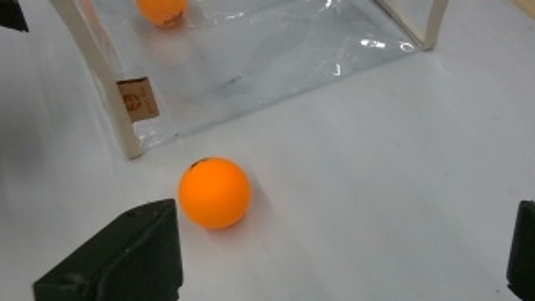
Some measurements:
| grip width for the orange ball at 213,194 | 3.9 cm |
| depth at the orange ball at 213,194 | 20.3 cm |
